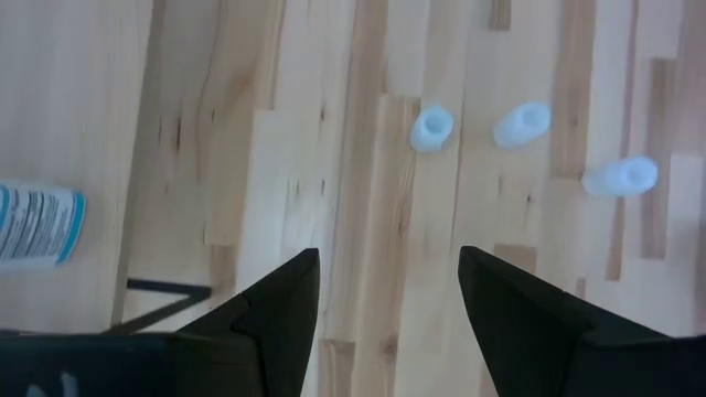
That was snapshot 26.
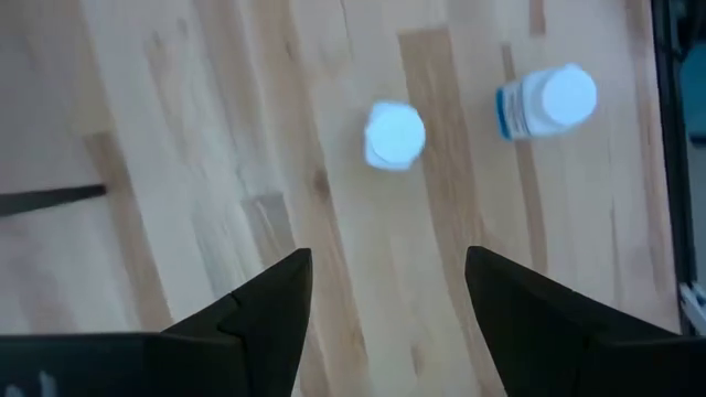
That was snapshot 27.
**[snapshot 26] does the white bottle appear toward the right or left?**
right

